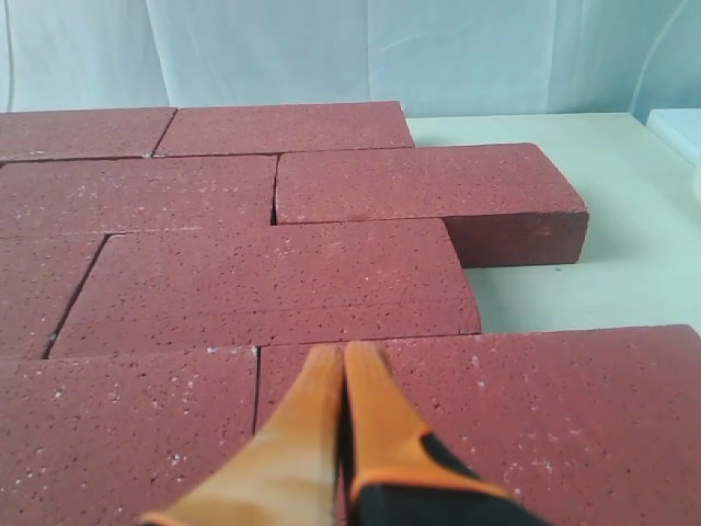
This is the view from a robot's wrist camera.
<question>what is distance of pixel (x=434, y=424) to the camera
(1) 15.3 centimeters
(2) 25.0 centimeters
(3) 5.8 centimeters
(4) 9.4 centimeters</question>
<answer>2</answer>
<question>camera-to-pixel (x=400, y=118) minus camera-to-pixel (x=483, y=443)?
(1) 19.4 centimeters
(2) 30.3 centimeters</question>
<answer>2</answer>
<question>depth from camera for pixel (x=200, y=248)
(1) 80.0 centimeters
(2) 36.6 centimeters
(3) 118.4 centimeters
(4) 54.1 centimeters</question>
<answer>2</answer>
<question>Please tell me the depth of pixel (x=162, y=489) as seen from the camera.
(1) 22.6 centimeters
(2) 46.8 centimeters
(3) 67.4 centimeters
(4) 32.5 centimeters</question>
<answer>1</answer>
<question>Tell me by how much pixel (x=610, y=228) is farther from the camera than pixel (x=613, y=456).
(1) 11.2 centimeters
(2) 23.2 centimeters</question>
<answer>2</answer>
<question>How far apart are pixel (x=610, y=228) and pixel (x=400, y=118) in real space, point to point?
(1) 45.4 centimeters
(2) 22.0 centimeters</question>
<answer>2</answer>
